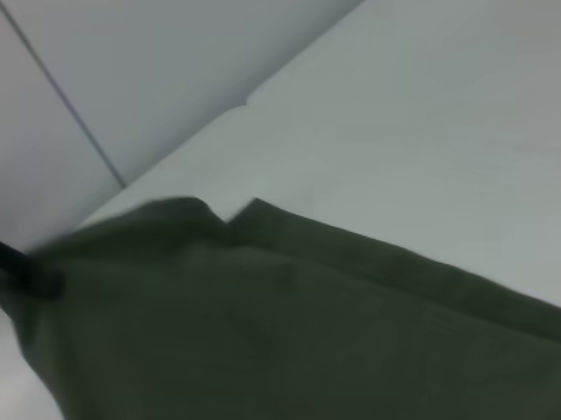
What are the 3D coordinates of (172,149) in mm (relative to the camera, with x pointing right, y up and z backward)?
(-123, 69, -965)

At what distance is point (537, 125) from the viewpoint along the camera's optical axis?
615mm

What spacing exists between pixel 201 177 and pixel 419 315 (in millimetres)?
382

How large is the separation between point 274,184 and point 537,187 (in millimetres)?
257

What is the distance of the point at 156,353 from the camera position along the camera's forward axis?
598 mm

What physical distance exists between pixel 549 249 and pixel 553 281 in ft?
0.097

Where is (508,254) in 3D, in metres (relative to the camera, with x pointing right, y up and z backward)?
(0.135, -0.027, -0.513)

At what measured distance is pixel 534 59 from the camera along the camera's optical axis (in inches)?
27.52

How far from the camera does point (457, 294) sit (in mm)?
504

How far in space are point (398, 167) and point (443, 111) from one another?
0.246 ft

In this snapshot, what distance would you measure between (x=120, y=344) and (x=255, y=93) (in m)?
0.414

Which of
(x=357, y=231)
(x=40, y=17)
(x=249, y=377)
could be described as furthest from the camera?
(x=40, y=17)

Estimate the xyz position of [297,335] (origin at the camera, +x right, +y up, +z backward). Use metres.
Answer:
(0.011, -0.080, -0.544)

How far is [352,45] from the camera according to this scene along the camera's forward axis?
0.932 metres

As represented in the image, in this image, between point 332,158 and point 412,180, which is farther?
point 332,158

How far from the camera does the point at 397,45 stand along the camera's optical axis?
0.869m

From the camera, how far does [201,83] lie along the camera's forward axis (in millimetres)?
967

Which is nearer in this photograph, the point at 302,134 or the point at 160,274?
the point at 160,274

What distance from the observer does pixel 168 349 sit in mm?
597

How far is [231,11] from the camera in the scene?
96.7 centimetres

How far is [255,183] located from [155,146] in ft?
0.735

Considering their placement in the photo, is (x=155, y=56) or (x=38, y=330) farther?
(x=155, y=56)

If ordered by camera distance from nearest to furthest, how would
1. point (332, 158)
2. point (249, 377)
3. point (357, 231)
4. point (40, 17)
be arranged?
point (249, 377)
point (357, 231)
point (332, 158)
point (40, 17)
